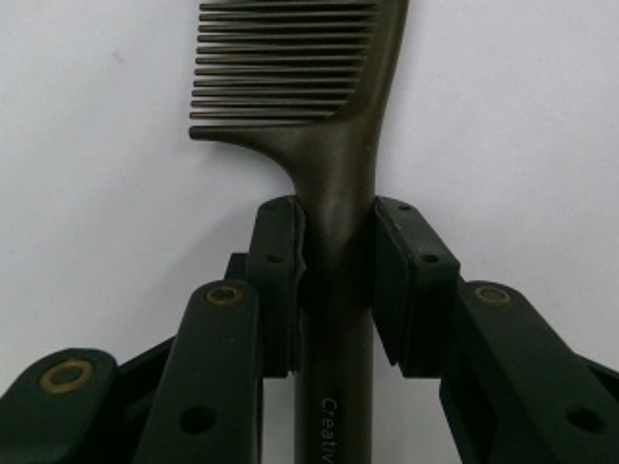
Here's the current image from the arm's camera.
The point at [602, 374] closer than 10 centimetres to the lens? Yep
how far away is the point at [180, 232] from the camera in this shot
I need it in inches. It's roughly 4.4 inches from the lens.
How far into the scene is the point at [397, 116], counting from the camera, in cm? The camera is 10.9 centimetres from the point at [397, 116].
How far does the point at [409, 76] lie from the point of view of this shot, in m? I'd estimate 0.108 metres.
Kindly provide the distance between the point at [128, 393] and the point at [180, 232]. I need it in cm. They're about 5.3 centimetres apart.
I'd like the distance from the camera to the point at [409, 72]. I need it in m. 0.108 metres or so.
